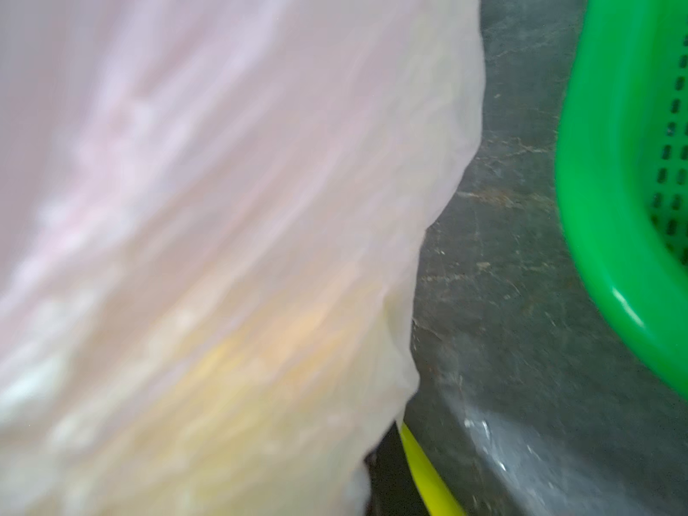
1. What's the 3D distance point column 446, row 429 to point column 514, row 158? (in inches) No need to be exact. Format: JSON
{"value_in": 6}
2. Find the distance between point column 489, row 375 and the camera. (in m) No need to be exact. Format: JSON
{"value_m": 0.15}
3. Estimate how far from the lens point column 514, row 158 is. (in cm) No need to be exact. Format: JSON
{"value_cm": 17}
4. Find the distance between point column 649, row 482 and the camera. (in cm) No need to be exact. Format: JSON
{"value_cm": 12}
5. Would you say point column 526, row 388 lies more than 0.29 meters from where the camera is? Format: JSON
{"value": false}
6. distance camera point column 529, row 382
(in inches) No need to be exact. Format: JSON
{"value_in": 6}
